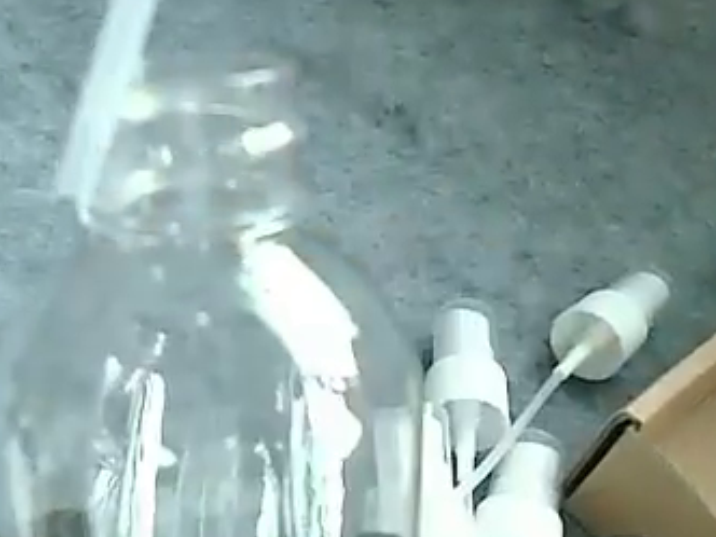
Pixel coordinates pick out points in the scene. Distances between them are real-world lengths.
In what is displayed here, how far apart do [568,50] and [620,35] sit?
29 millimetres

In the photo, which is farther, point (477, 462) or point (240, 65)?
point (240, 65)

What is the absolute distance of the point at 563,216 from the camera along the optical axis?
1.127ft

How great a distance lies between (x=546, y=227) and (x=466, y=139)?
0.153 feet

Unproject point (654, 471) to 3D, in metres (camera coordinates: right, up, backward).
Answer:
(0.069, -0.048, -0.233)

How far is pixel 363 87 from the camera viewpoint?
0.368 metres

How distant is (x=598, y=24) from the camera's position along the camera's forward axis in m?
0.428

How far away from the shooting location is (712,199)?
367 mm

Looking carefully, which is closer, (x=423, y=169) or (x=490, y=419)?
(x=490, y=419)

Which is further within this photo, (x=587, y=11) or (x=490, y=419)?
(x=587, y=11)

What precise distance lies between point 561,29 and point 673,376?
0.702 ft

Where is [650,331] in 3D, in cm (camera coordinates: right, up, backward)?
(9.1, -2.0, -31.6)

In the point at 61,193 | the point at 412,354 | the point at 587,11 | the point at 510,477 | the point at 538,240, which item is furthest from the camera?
the point at 587,11

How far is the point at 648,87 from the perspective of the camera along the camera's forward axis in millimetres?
406

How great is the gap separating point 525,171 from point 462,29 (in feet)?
0.267

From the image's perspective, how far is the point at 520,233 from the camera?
1.092 feet

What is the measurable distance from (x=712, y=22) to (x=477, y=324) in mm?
237

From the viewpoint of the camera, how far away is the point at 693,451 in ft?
0.931

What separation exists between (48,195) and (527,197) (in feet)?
0.529

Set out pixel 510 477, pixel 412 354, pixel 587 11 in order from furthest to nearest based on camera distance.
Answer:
1. pixel 587 11
2. pixel 412 354
3. pixel 510 477

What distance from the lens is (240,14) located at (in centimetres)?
38.2

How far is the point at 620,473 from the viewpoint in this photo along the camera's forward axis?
0.793 feet

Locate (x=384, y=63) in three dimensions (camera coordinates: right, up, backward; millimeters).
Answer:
(10, 77, -380)
